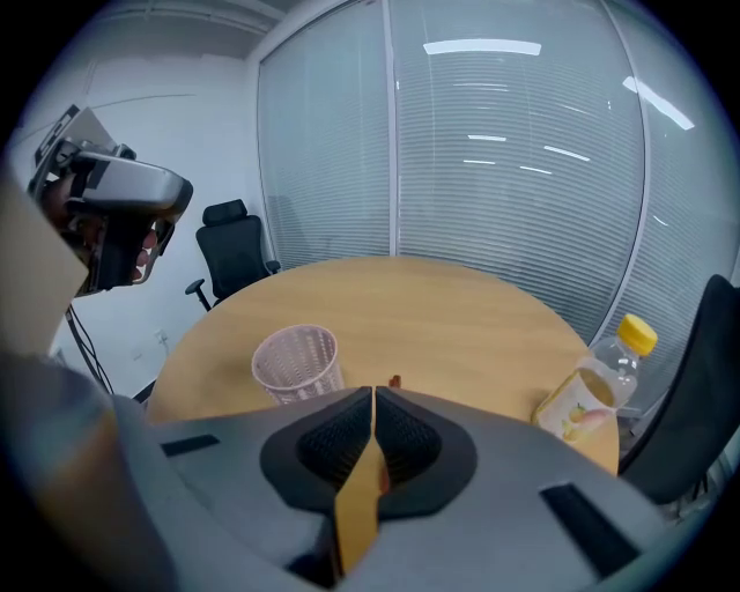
| farther from lens, the surface at column 421, row 141 or the surface at column 246, row 353 | The surface at column 421, row 141. |
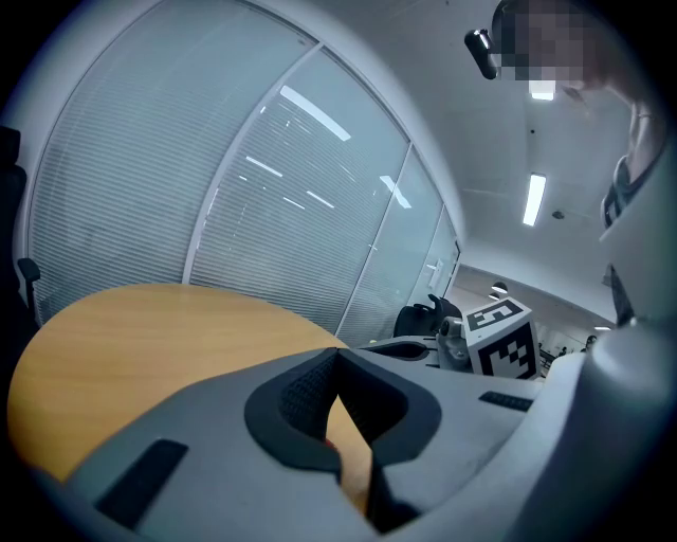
| farther from lens, the surface at column 208, row 281 or the surface at column 473, row 300 | The surface at column 473, row 300. |
